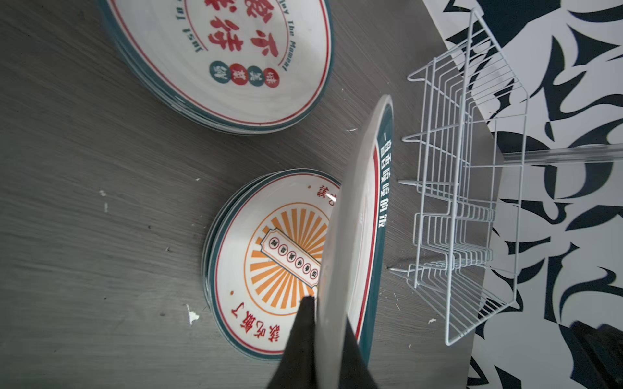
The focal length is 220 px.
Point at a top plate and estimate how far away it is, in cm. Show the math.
Location: (237, 58)
Opposite edges: (138, 65), (330, 65)
Size in the image = 330 - 138 = 192 px
True size ~ 17.3 cm
Depth = focal length * true size / size in the image = 220 * 17.3 / 192 = 19.8 cm
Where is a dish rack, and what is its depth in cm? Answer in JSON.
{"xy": [479, 78], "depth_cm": 58.5}
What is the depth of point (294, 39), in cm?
23.3
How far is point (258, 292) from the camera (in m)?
0.208
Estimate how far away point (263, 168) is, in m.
0.254
